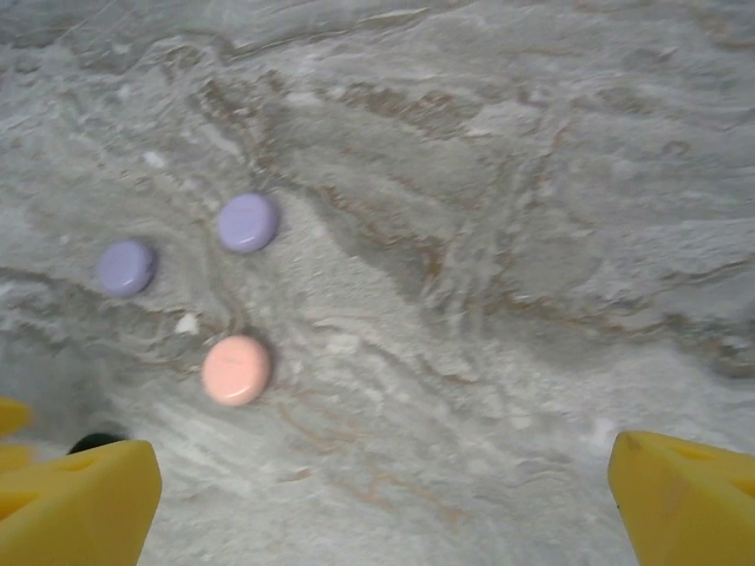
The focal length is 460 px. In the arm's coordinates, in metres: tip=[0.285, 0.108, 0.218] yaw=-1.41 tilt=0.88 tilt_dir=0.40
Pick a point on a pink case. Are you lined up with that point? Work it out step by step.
Pink case: pixel (236, 369)
Where the gripper would land if lowered vertically: (475, 466)
Gap right in the picture ≈ -0.155 m
Gap up in the picture ≈ 0.063 m
Picture right, in the arm's axes = (cos(yaw), sin(yaw)) = (cos(-1.41), sin(-1.41)) = (0.160, -0.987)
Picture up, in the arm's axes = (-sin(yaw), cos(yaw)) = (0.987, 0.160)
Move = gap right * picture right + gap up * picture up = -0.155 * (0.160, -0.987) + 0.063 * (0.987, 0.160) = (0.037, 0.163) m
Target = tip + move = (0.285, 0.108) + (0.037, 0.163) = (0.322, 0.271) m
Distance to move = sqrt(0.037^2 + 0.163^2) = 0.167 m
Lined up (within 0.02 m)? 0.167 >= 0.02, so no
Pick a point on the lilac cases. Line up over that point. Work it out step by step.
Lilac cases: pixel (125, 268)
Where the gripper would land if lowered vertically: (475, 466)
Gap right in the picture ≈ -0.270 m
Gap up in the picture ≈ 0.152 m
Picture right, in the arm's axes = (cos(yaw), sin(yaw)) = (cos(-1.41), sin(-1.41)) = (0.160, -0.987)
Picture up, in the arm's axes = (-sin(yaw), cos(yaw)) = (0.987, 0.160)
Move = gap right * picture right + gap up * picture up = -0.270 * (0.160, -0.987) + 0.152 * (0.987, 0.160) = (0.107, 0.291) m
Target = tip + move = (0.285, 0.108) + (0.107, 0.291) = (0.392, 0.399) m
Distance to move = sqrt(0.107^2 + 0.291^2) = 0.310 m
Already lined up (within 0.02 m)? 0.310 >= 0.02, so no
